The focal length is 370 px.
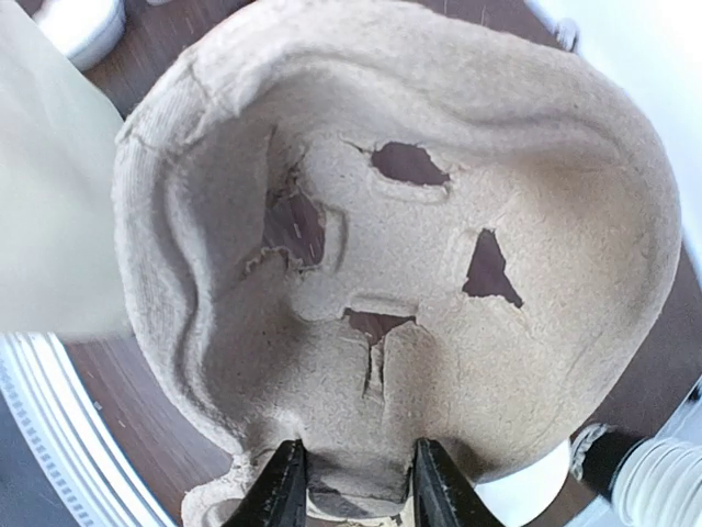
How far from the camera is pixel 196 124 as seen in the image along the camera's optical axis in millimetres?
55

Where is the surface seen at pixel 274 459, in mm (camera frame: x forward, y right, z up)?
(80, -20, -48)

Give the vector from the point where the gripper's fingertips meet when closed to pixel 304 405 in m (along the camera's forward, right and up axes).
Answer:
(0.002, -0.016, 0.016)

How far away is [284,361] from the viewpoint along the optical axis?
101 millimetres

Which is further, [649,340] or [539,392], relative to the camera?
[649,340]

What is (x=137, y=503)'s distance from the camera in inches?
11.14

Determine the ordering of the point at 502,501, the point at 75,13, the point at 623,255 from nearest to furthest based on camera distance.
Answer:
the point at 623,255 → the point at 502,501 → the point at 75,13

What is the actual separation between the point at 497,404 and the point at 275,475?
0.188 feet

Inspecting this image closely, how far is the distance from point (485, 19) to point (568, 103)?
0.45 meters

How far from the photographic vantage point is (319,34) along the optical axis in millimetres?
48

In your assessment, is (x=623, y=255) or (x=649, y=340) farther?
(x=649, y=340)

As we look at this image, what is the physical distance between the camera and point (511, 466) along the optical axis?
79mm

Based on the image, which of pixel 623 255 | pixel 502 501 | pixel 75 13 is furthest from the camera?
pixel 75 13

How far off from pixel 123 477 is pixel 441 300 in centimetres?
38.5

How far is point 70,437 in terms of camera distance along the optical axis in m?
0.28

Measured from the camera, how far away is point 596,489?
26.2cm

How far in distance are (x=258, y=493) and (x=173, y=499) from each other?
13.19 inches

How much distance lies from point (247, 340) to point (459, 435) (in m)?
0.06

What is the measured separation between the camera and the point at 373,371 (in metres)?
0.10

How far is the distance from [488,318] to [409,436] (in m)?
0.04

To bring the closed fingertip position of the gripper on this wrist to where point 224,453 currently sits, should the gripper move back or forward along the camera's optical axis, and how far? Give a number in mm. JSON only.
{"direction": "forward", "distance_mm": 208}

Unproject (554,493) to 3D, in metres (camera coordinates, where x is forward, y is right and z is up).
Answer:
(0.259, 0.180, -0.211)

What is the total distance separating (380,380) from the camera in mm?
99

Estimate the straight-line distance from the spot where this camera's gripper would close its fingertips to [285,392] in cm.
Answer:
2.8

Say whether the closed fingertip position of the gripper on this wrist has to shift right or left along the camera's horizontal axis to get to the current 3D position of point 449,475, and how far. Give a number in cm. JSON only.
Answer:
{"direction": "right", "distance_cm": 1.9}

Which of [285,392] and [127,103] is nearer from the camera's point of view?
[285,392]

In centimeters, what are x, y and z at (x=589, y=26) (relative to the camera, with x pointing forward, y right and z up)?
(36.4, 31.4, 31.5)
